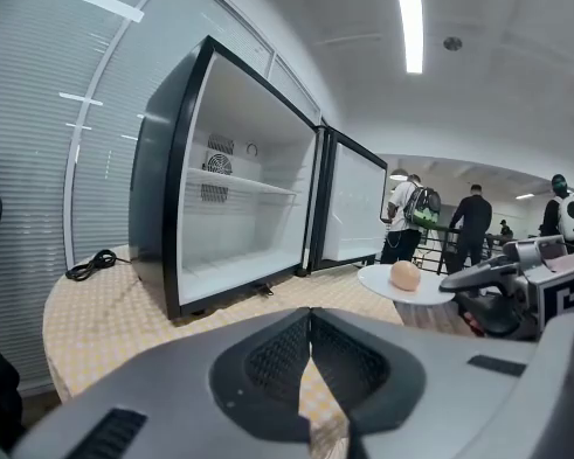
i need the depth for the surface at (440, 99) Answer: 1895 mm
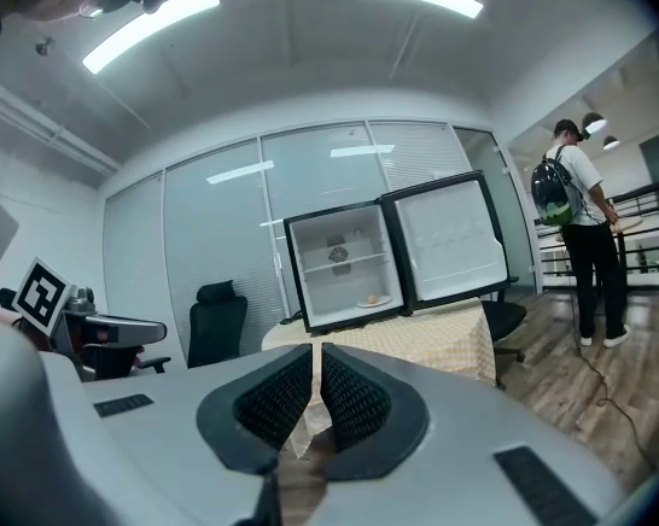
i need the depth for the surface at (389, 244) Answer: 714 mm
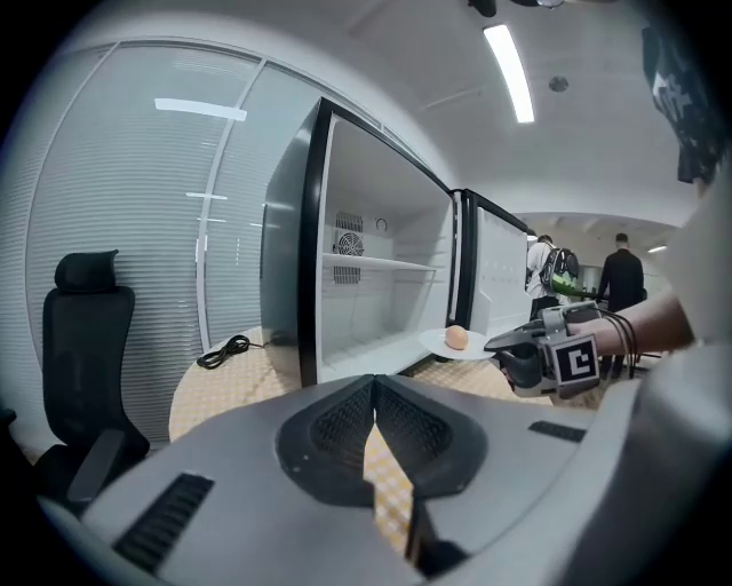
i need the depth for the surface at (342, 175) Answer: 310 mm
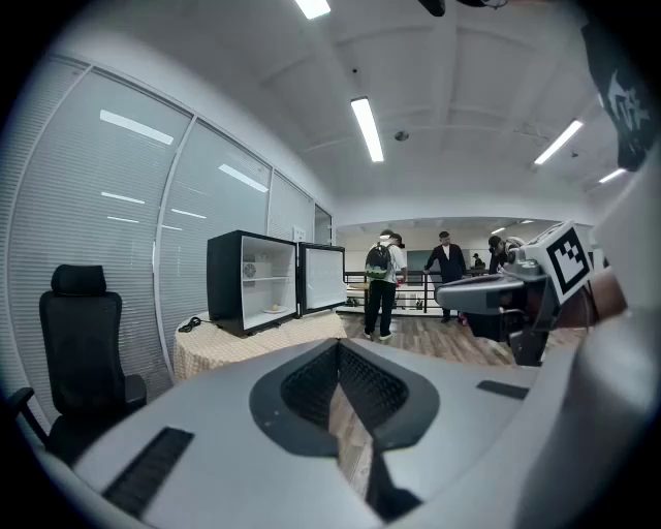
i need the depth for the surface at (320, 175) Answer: 3029 mm
